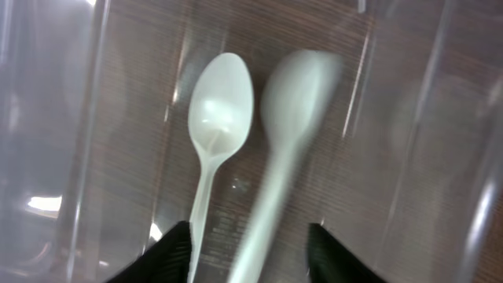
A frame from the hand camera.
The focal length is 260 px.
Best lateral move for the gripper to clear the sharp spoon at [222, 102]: right.
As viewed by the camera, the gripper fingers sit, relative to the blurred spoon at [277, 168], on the left.
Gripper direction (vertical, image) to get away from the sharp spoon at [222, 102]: down.
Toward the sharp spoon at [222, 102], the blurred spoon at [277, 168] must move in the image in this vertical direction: up.
